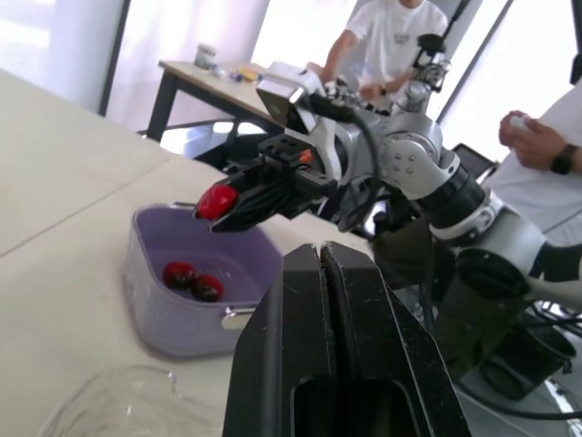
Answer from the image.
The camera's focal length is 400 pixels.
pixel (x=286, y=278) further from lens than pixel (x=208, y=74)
Nope

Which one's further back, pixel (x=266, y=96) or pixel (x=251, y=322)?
Pixel (x=266, y=96)

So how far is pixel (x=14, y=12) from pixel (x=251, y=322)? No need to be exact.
Around 107 cm

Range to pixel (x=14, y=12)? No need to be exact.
Around 84 cm

